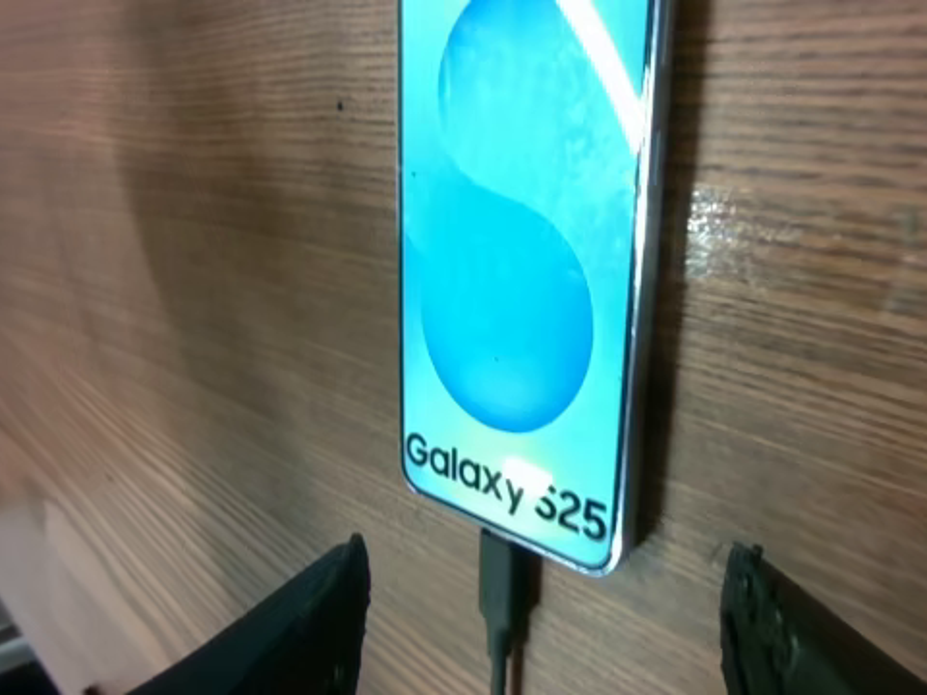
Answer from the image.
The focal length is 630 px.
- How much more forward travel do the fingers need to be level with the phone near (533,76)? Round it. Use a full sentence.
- The gripper's remaining advance to be level with the phone near (533,76) is 6 centimetres.
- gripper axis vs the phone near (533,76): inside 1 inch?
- no
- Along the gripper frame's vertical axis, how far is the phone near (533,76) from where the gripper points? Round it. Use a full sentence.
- For the arm to point straight at the phone near (533,76), its up/down shift in the tool frame is 7 centimetres up.
